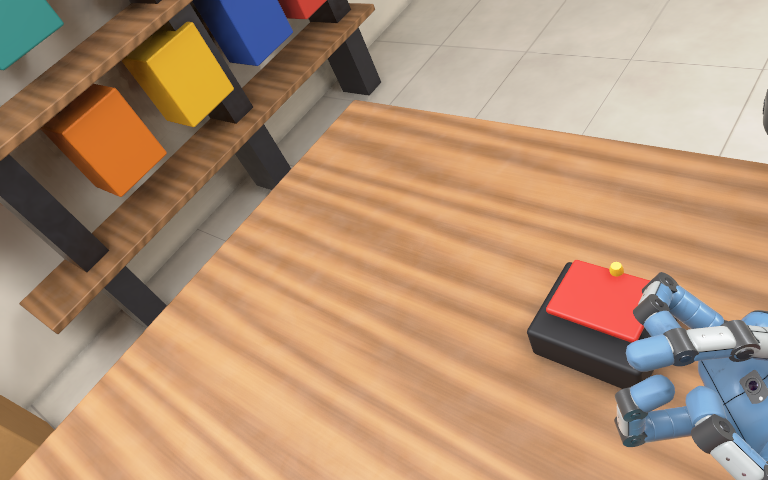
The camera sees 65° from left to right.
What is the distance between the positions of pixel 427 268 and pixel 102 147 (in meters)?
1.387

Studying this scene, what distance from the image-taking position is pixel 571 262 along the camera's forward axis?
78.7 centimetres

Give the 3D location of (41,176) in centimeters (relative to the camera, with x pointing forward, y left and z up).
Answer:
(206.1, 116.6, 21.6)

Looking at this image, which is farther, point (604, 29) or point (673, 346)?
point (604, 29)

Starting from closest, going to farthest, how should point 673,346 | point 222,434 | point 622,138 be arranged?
point 673,346, point 222,434, point 622,138

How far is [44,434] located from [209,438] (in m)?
1.341

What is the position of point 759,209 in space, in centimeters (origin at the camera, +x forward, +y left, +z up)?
(80.4, -49.9, 4.1)

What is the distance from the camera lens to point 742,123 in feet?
6.385

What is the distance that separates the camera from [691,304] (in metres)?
0.415

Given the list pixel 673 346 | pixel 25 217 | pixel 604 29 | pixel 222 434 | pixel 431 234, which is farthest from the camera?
pixel 604 29

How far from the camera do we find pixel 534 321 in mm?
747

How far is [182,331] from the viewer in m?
1.032

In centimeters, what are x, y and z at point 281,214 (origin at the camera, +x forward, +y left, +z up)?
(114.7, 19.4, 4.8)

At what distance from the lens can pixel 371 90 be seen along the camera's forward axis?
2811 mm

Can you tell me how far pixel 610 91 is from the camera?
2.261 meters

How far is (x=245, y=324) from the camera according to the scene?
39.04 inches

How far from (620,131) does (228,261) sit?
155.0cm

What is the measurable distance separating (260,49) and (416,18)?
46.05 inches

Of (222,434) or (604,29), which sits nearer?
(222,434)

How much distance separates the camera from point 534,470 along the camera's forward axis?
0.686 m

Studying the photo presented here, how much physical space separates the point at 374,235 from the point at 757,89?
1681mm

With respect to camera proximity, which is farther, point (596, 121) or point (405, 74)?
point (405, 74)

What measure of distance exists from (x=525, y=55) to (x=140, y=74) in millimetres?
1548
